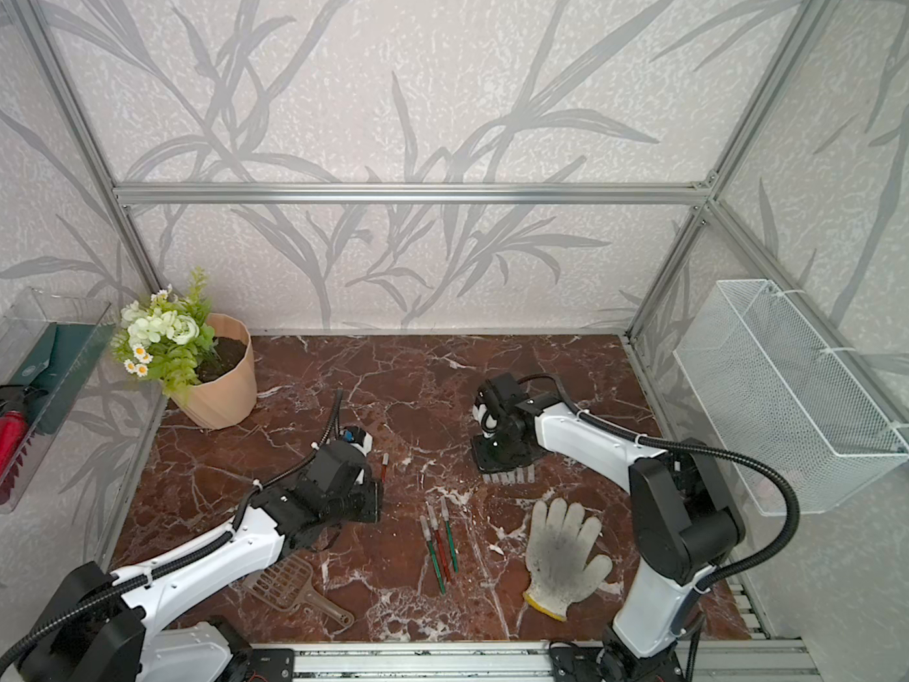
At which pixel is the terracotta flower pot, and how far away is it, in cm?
(226, 392), 91.6 cm
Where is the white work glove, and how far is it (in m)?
(562, 572), 0.849 m
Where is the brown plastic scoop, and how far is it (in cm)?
(285, 583), 84.4 cm
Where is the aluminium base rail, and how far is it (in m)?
(511, 675), 0.762 m
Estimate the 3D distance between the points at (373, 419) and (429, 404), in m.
0.135
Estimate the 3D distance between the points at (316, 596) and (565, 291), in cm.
89.2
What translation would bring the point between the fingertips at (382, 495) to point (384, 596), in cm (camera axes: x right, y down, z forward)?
0.3, 17.3, -0.8
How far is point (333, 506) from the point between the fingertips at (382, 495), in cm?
17.8
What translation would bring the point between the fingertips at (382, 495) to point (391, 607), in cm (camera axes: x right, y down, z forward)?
1.6, 18.5, -1.9
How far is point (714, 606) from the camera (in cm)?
82.0
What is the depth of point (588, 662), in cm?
74.1
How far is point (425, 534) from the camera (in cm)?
89.4
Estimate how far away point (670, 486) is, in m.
0.496
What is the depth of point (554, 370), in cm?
116.1
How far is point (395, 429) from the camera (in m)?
1.051
